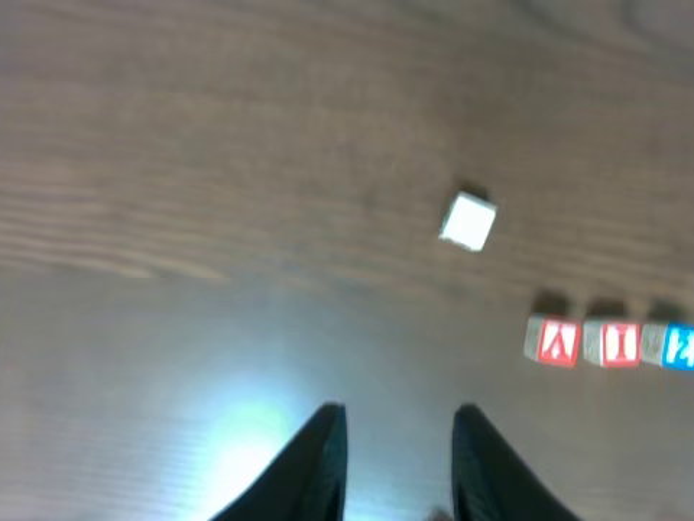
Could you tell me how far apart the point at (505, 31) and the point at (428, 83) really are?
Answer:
It's about 7.7cm.
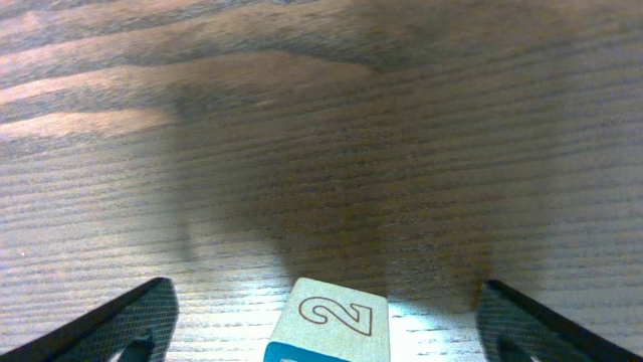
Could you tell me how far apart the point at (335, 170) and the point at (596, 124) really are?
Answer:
It's about 7.0cm.
